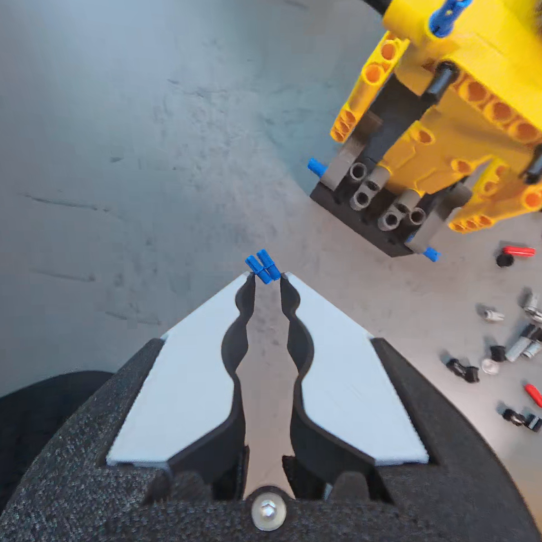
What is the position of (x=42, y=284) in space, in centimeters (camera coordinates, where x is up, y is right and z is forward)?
(-0.8, -12.1, 16.7)

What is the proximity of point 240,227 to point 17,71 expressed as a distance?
0.434 ft

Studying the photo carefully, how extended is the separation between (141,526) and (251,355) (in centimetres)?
12.7

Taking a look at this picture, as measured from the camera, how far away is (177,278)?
0.560 ft

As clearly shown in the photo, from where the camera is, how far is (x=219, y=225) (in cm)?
17.3

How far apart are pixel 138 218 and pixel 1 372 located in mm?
110

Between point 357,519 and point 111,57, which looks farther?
point 111,57

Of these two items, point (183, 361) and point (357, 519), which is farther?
point (183, 361)

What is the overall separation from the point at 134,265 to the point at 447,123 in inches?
5.87

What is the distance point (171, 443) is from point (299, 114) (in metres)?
0.166

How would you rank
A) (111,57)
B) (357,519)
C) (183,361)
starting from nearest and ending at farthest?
1. (357,519)
2. (183,361)
3. (111,57)

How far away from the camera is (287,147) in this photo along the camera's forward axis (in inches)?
6.90

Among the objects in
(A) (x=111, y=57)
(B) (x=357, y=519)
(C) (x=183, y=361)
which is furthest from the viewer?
(A) (x=111, y=57)

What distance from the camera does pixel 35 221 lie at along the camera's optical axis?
16.8 centimetres

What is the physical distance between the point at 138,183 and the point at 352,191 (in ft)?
0.358

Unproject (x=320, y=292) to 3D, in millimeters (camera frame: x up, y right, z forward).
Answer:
(-13, 27, 174)

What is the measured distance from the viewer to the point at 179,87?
0.173 meters

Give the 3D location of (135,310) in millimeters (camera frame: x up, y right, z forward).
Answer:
(-23, -74, 169)

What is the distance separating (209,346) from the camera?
90mm

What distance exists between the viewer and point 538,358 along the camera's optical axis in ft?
0.586

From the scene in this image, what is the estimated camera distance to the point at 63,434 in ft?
0.208

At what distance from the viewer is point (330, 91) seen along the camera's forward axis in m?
0.177
